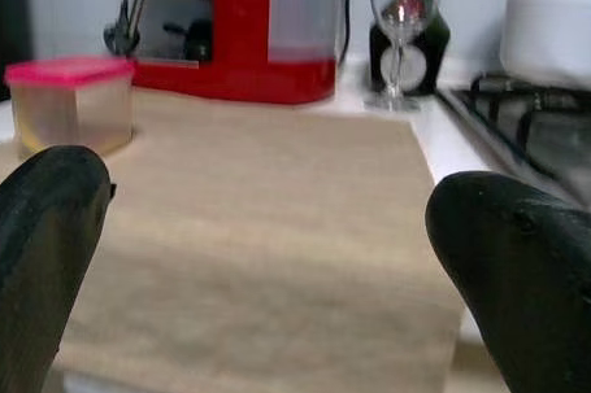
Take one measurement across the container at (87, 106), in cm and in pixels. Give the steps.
Actual size: about 9.0 cm
Edge pixels: (13, 109), (132, 105)
Size in pixels = sqrt((132 - 13)^2 + (109 - 105)^2) = 119 px
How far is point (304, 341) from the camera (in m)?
0.26
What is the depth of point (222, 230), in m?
0.28
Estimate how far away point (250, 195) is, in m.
0.33
